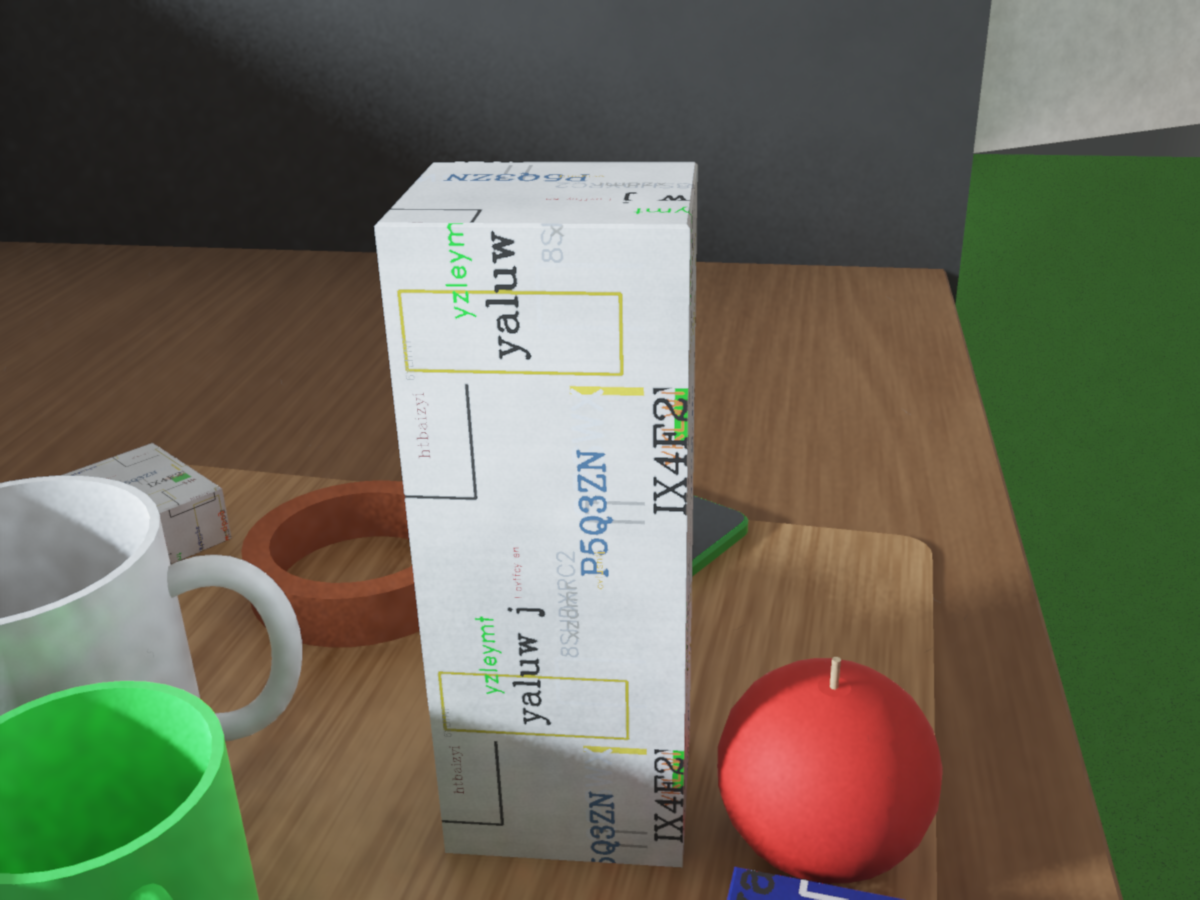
the box seen at (550,495) distance from the surface at (867,896) (centimetres): 14.3
the surface at (92,487) distance from the surface at (821,692) (centimetres): 24.8
the surface at (665,306) distance from the surface at (448,477) (centimetres): 7.7
the surface at (453,707) distance from the surface at (263,582) (centimetres): 7.8
